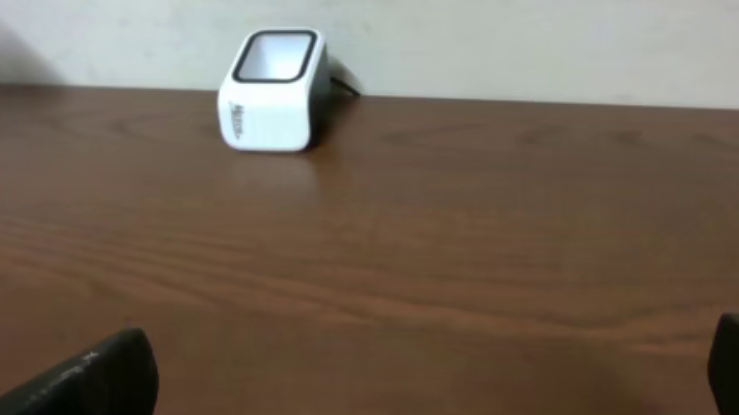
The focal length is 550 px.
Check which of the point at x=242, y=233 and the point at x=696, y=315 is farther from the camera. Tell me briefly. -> My answer is the point at x=242, y=233.
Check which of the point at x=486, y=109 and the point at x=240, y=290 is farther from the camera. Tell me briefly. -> My answer is the point at x=486, y=109.
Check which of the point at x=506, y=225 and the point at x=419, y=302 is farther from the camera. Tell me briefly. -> My answer is the point at x=506, y=225.
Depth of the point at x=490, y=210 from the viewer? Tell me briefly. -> Roughly 0.416 m.
